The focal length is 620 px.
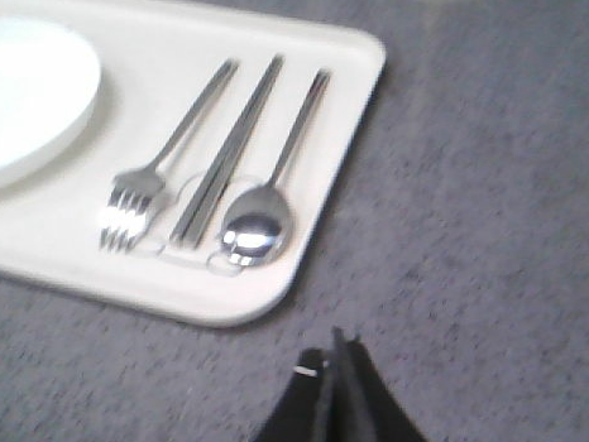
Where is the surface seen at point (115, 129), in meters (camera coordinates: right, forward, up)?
(-0.115, 0.408, 0.059)

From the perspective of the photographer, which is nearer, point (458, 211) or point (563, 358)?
point (563, 358)

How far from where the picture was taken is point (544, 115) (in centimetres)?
41.0

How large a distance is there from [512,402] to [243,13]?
0.356 meters

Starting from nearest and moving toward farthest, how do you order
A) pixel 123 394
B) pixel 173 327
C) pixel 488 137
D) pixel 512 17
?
pixel 123 394, pixel 173 327, pixel 488 137, pixel 512 17

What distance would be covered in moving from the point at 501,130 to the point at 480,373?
0.185m

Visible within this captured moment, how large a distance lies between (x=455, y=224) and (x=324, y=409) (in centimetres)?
26.8

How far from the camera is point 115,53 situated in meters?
0.472

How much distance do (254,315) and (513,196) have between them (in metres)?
0.171

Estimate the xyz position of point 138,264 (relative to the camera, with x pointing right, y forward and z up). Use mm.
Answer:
(-80, 326, -23)

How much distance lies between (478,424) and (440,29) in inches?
13.33

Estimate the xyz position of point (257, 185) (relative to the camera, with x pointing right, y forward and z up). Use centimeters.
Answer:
(-2.2, 36.9, 2.1)

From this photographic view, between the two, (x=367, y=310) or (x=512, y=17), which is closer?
(x=367, y=310)

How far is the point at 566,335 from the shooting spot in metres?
0.288

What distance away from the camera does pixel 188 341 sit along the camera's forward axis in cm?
29.3

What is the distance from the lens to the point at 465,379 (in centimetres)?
27.4

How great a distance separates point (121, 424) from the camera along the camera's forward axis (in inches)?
10.46

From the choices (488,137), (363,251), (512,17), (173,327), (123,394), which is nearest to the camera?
(123,394)

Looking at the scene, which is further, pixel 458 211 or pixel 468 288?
pixel 458 211

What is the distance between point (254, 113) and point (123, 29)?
6.05 inches

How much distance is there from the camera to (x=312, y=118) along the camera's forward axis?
412 mm

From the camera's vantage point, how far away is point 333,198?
36.0 cm

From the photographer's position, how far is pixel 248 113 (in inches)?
16.36
